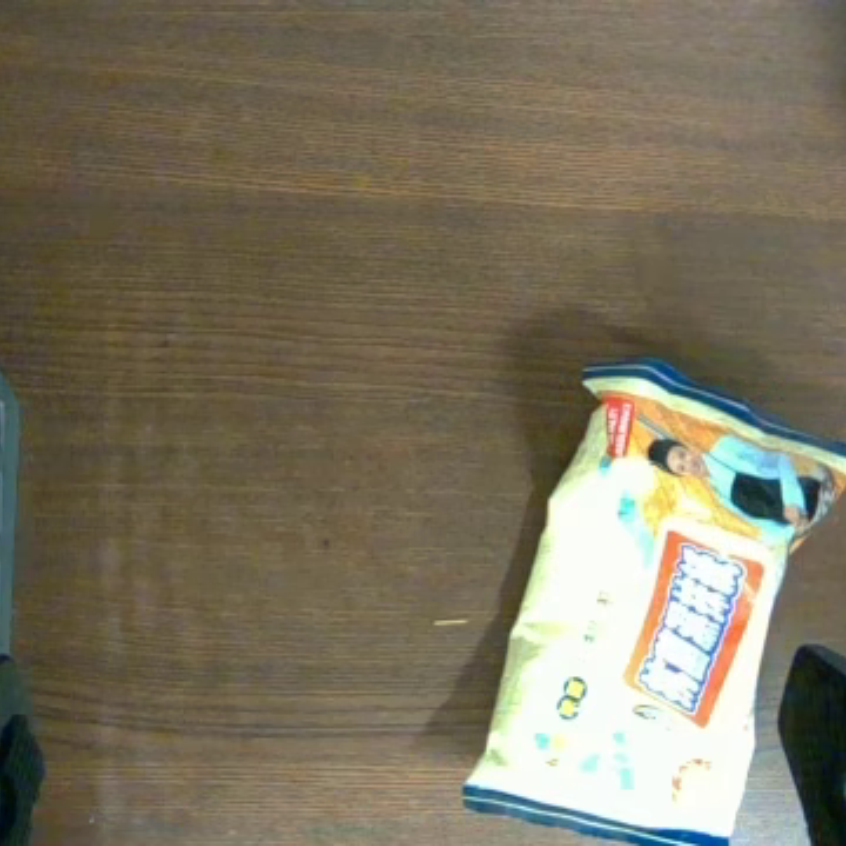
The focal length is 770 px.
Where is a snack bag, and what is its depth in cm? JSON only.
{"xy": [699, 489], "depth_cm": 33.8}
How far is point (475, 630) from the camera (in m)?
0.37
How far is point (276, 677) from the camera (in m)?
0.37
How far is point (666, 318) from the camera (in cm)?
39.6
